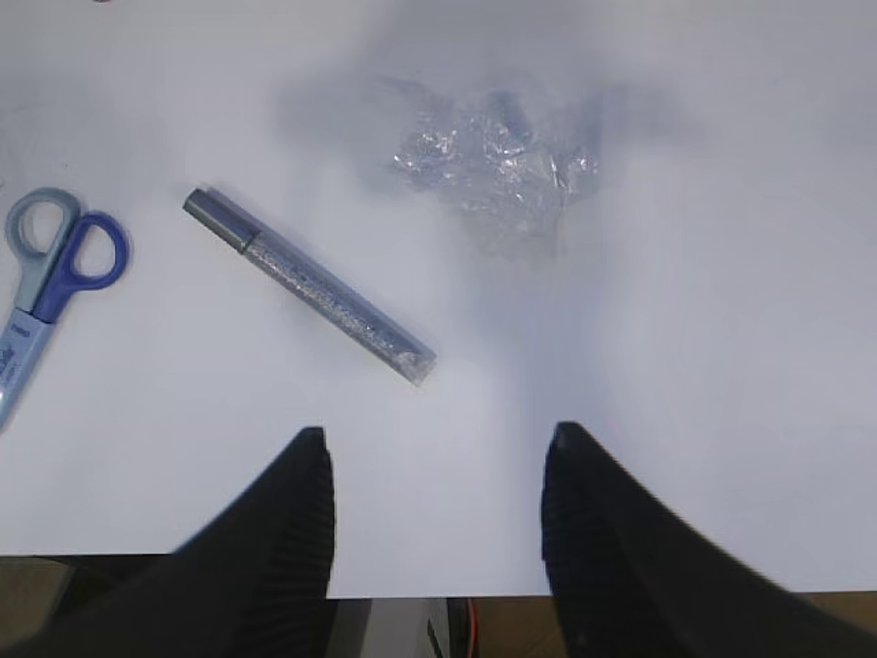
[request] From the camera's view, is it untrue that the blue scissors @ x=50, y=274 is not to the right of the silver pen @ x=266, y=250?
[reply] no
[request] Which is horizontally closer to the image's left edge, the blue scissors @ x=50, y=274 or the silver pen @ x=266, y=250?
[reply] the blue scissors
